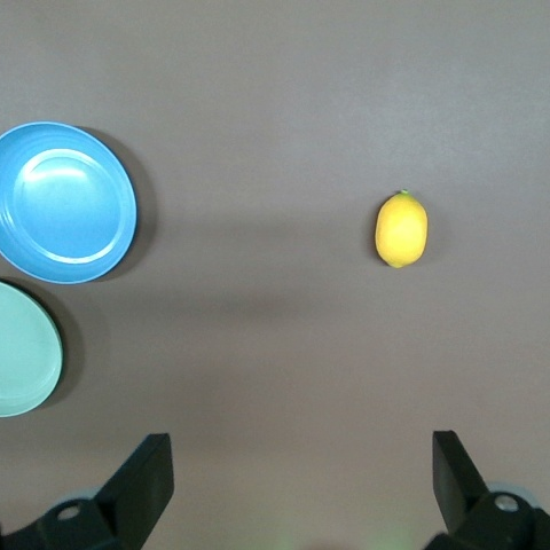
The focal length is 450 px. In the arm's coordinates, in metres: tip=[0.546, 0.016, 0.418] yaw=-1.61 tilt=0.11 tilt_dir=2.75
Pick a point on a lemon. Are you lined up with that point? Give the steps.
Lemon: pixel (402, 214)
Where the gripper would land: (333, 252)
Offset right in the picture ≈ 0.082 m
Offset up in the picture ≈ 0.051 m
Picture right, in the arm's axes = (cos(yaw), sin(yaw)) = (cos(-1.61), sin(-1.61)) = (-0.039, -0.999)
Picture up, in the arm's axes = (-sin(yaw), cos(yaw)) = (0.999, -0.039)
Move = offset right × picture right + offset up × picture up = 0.082 × (-0.039, -0.999) + 0.051 × (0.999, -0.039) = (0.048, -0.084) m
Goal = tip + move = (0.546, 0.016) + (0.048, -0.084) = (0.594, -0.068) m
Distance to move = √(0.048² + (-0.084)²) = 0.097 m
Lined up (within 0.02 m)? 0.097 ≥ 0.02, so no
